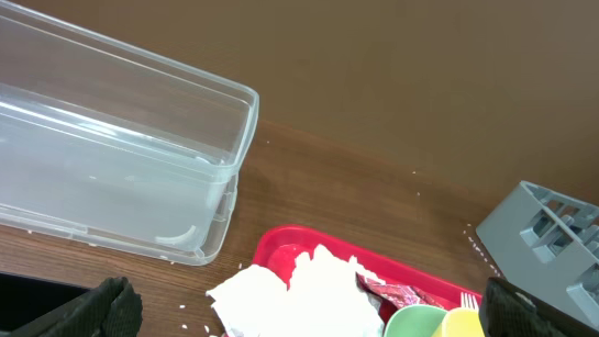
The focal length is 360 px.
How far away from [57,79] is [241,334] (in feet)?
1.16

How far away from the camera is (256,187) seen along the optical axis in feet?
1.43

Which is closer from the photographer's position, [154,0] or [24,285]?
[24,285]

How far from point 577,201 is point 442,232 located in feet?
0.74

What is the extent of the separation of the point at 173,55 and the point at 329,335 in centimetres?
47.5

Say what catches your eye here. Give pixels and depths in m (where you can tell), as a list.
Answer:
- clear tub (101, 158)
- crumpled napkins (299, 306): 0.298 m
- pale green bowl (411, 328): 0.295 m

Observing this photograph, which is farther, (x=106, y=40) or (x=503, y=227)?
(x=503, y=227)

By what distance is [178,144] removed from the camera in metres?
0.45

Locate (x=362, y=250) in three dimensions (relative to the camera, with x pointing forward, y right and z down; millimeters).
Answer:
(374, 66, 87)

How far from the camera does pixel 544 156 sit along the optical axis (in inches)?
25.97

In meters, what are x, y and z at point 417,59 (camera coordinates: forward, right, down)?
(0.568, 0.190, -0.175)

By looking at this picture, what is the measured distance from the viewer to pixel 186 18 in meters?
0.54

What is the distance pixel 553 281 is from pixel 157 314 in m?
0.43

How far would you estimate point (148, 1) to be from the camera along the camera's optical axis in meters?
0.53

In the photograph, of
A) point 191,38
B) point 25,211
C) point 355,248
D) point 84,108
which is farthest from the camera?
point 191,38

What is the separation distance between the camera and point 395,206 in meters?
0.52

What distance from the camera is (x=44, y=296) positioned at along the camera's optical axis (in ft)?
0.68

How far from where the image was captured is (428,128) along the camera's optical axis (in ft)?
2.06
